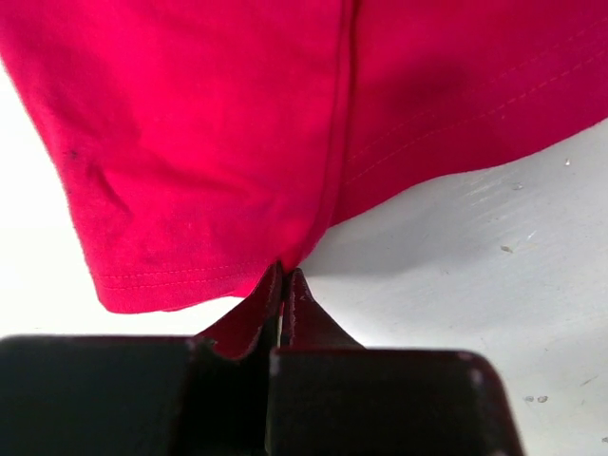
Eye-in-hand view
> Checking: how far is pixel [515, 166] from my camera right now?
115 millimetres
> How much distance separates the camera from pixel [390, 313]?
157 millimetres
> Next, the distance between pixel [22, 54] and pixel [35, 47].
4 millimetres
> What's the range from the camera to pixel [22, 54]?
108 millimetres
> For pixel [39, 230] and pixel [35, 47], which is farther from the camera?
pixel [39, 230]
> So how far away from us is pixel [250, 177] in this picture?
123 millimetres
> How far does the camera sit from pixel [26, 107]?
115 millimetres
